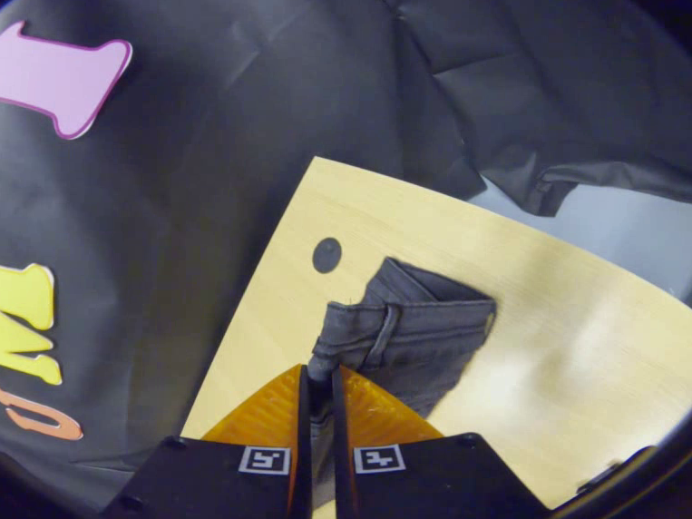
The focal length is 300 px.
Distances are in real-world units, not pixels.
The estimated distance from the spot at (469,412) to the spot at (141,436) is 83.1 cm.
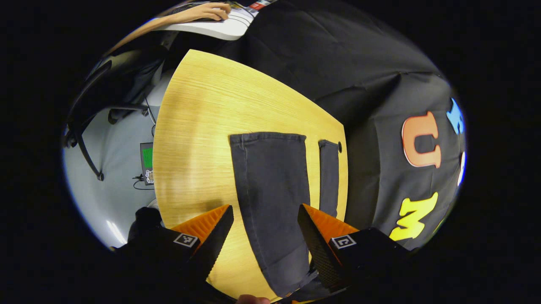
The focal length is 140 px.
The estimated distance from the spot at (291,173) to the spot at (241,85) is 21.7 cm.
